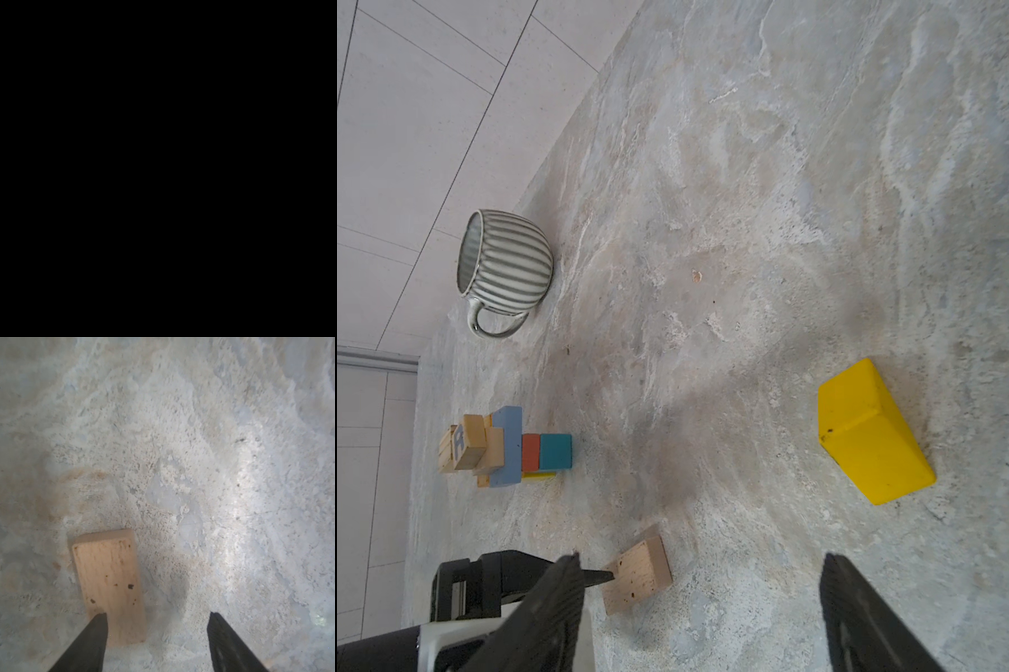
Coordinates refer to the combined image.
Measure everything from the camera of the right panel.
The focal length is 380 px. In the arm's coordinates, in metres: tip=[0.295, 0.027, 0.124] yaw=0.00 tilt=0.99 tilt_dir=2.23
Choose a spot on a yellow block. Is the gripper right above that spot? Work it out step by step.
Yellow block: at (872, 431)
Where the gripper would land: (861, 526)
Offset right in the image ≈ 0.019 m
Offset up in the image ≈ 0.038 m
Image right, in the arm's axes = (cos(yaw), sin(yaw)) = (cos(0.00), sin(0.00)) = (1.000, 0.000)
Image up, in the arm's axes = (-sin(yaw), cos(yaw)) = (0.000, 1.000)
Move = offset right · image right + offset up · image up = 0.019 · (1.000, 0.000) + 0.038 · (0.000, 1.000) = (0.019, 0.038) m
New position = tip + move = (0.295, 0.027) + (0.019, 0.038) = (0.314, 0.065) m
Distance to move = √(0.019² + 0.038²) = 0.042 m
Lined up (within 0.02 m)? 0.042 ≥ 0.02, so no
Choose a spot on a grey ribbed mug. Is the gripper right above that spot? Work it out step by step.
Grey ribbed mug: at (504, 268)
Where the gripper would land: (861, 526)
Offset right in the image ≈ -0.302 m
Offset up in the image ≈ 0.206 m
Image right, in the arm's axes = (cos(yaw), sin(yaw)) = (cos(0.00), sin(0.00)) = (1.000, 0.000)
Image up, in the arm's axes = (-sin(yaw), cos(yaw)) = (0.000, 1.000)
Move = offset right · image right + offset up · image up = -0.302 · (1.000, 0.000) + 0.206 · (0.000, 1.000) = (-0.302, 0.206) m
New position = tip + move = (0.295, 0.027) + (-0.302, 0.206) = (-0.007, 0.233) m
Distance to move = √((-0.302)² + 0.206²) = 0.366 m
Lined up (within 0.02 m)? 0.366 ≥ 0.02, so no
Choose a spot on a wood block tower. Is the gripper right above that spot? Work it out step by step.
Wood block tower: at (504, 447)
Where the gripper would land: (861, 526)
Offset right in the image ≈ -0.258 m
Offset up in the image ≈ 0.041 m
Image right, in the arm's axes = (cos(yaw), sin(yaw)) = (cos(0.00), sin(0.00)) = (1.000, 0.000)
Image up, in the arm's axes = (-sin(yaw), cos(yaw)) = (0.000, 1.000)
Move = offset right · image right + offset up · image up = -0.258 · (1.000, 0.000) + 0.041 · (0.000, 1.000) = (-0.258, 0.041) m
New position = tip + move = (0.295, 0.027) + (-0.258, 0.041) = (0.037, 0.068) m
Distance to move = √((-0.258)² + 0.041²) = 0.261 m
Lined up (within 0.02 m)? 0.261 ≥ 0.02, so no
